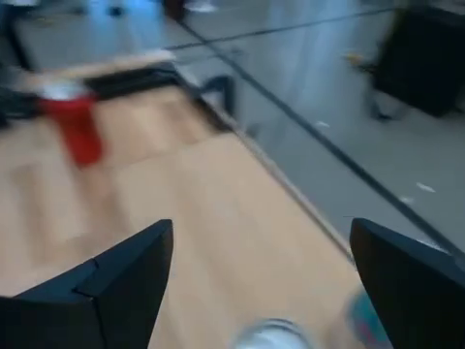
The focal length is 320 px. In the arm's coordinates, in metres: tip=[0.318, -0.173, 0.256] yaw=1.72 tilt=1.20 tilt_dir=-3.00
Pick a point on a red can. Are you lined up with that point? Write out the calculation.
Red can: pixel (67, 102)
Going straight down, the gripper lands: below the image
Error right in the image ≈ -0.237 m
Error up in the image ≈ 0.310 m
Image right, in the arm's axes = (cos(yaw), sin(yaw)) = (cos(1.72), sin(1.72)) = (-0.149, 0.989)
Image up, in the arm's axes = (-sin(yaw), cos(yaw)) = (-0.989, -0.149)
Move = error right · image right + error up · image up = -0.237 · (-0.149, 0.989) + 0.310 · (-0.989, -0.149) = (-0.271, -0.281) m
New position = tip + move = (0.318, -0.173) + (-0.271, -0.281) = (0.047, -0.454) m
Distance to move = √((-0.271)² + (-0.281)²) = 0.390 m
Lined up (within 0.02 m)? 0.390 ≥ 0.02, so no
